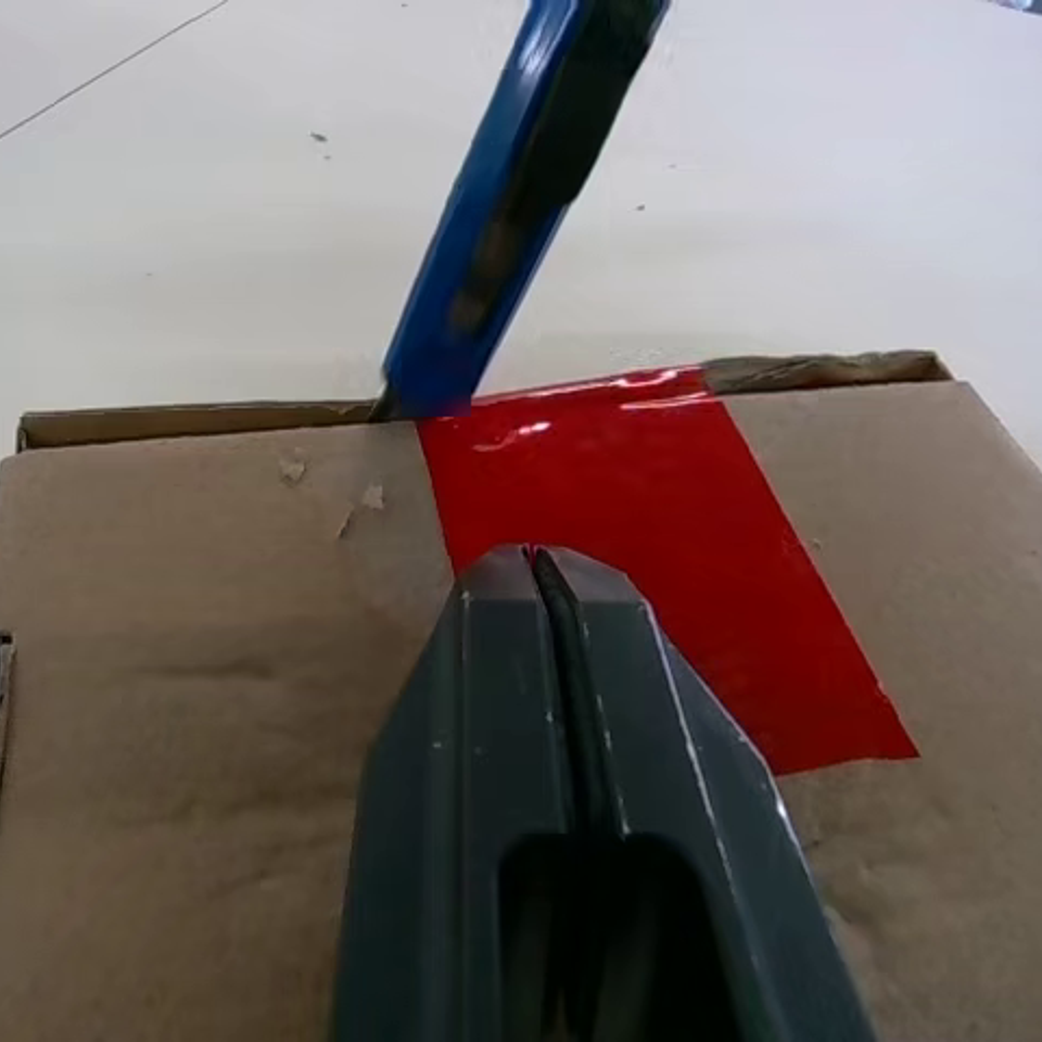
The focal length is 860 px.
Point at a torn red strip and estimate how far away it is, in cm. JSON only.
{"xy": [632, 472], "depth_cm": 12.1}
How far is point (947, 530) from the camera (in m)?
0.122
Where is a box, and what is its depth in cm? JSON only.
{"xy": [213, 580], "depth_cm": 10.3}
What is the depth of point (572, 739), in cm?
6.3
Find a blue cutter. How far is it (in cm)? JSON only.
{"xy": [580, 48], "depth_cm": 9.3}
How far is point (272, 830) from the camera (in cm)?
8.4
